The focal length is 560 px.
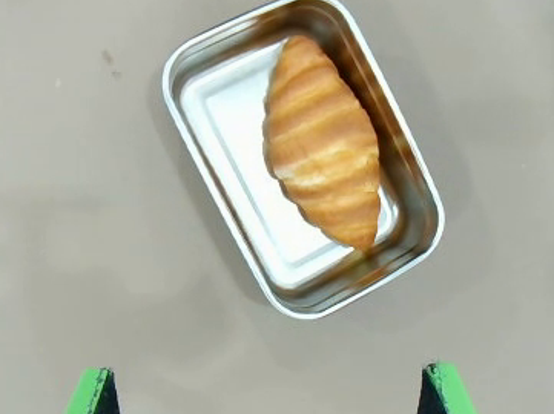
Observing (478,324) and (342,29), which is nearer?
(342,29)

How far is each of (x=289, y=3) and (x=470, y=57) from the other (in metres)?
0.163

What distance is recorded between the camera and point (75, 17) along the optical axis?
0.353 m

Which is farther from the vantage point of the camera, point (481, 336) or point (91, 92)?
point (481, 336)

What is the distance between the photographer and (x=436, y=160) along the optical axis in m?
0.402

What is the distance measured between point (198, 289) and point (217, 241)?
1.37 inches

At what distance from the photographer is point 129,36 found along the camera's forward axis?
0.360 m

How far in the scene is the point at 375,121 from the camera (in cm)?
35.8

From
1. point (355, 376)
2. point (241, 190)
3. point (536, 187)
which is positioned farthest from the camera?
point (536, 187)

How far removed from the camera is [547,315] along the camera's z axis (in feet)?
1.397

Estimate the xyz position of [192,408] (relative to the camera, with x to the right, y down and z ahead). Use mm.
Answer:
(-59, 143, 373)

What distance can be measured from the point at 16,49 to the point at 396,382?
367mm

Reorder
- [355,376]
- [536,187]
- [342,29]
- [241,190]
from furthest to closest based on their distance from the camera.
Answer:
[536,187] > [355,376] > [241,190] > [342,29]

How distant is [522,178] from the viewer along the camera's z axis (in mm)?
417

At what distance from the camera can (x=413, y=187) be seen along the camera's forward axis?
14.01 inches

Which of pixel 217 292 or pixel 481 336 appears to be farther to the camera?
pixel 481 336

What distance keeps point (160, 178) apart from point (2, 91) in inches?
5.02

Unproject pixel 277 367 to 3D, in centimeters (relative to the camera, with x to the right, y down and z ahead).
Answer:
(0.1, 11.4, 38.4)

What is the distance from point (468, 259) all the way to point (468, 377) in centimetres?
9.5

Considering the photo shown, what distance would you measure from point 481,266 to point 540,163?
10.0 cm

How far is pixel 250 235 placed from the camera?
1.218ft

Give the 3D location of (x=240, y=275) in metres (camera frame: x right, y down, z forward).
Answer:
(-0.025, 0.047, 0.378)

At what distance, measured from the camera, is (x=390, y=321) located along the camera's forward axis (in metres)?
0.399
